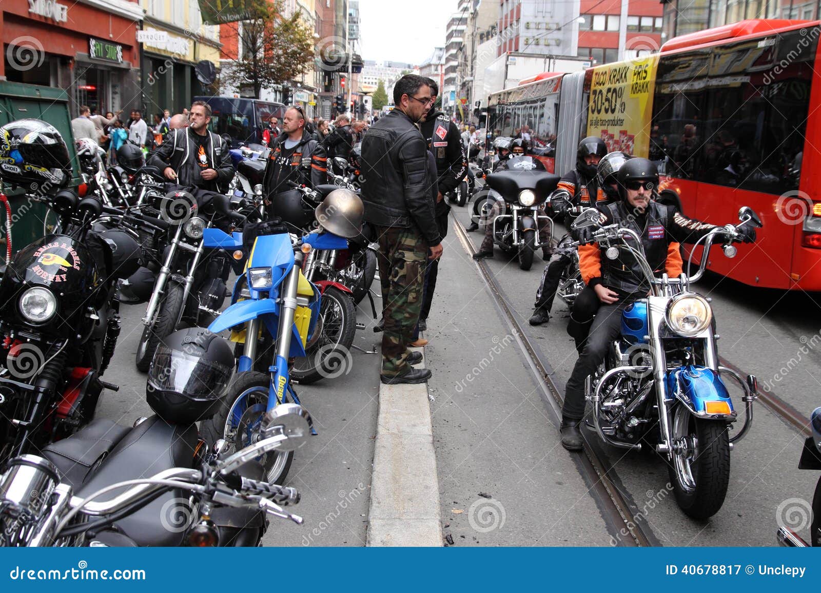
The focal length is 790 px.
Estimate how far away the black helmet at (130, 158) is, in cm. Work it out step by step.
Opposite edges: (119, 147), (141, 168)
Physical size ≈ 30.2 cm
Size in the image = sqrt((141 - 119)^2 + (168 - 147)^2) = 30 px
Depth = focal length * physical size / size in the image = 790 * 30.2 / 30 = 795.3 cm
